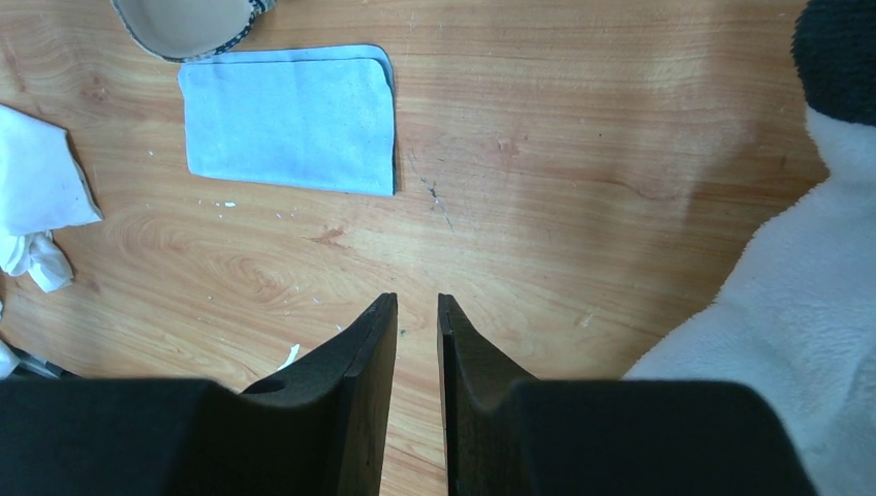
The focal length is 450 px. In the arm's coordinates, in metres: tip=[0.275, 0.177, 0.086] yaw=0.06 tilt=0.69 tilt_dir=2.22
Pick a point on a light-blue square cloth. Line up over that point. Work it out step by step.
Light-blue square cloth: pixel (290, 109)
Spot straight below the gripper: (483, 246)
Error right in the image ~ -0.104 m
Error up in the image ~ 0.062 m
Image right, in the arm's axes = (cos(yaw), sin(yaw)) = (cos(0.06), sin(0.06)) = (0.998, 0.060)
Image up, in the arm's axes = (-sin(yaw), cos(yaw)) = (-0.060, 0.998)
Move = error right * image right + error up * image up = -0.104 * (0.998, 0.060) + 0.062 * (-0.060, 0.998) = (-0.108, 0.056) m
Target = tip + move = (0.275, 0.177) + (-0.108, 0.056) = (0.167, 0.233) m
Distance to move = sqrt((-0.108)**2 + 0.056**2) = 0.122 m
Lined up to begin with (within 0.02 m)? 0.122 >= 0.02, so no
